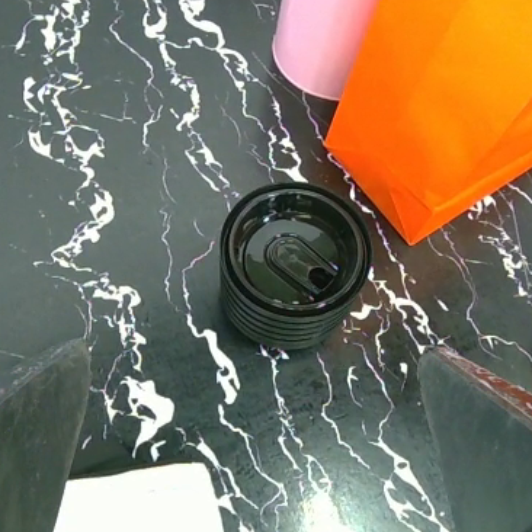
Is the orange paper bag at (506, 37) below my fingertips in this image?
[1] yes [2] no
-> [2]
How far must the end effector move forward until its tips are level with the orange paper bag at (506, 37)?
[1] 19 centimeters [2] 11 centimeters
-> [1]
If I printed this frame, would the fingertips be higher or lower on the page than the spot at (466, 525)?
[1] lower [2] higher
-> [2]
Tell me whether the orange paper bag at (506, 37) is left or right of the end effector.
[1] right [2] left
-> [1]
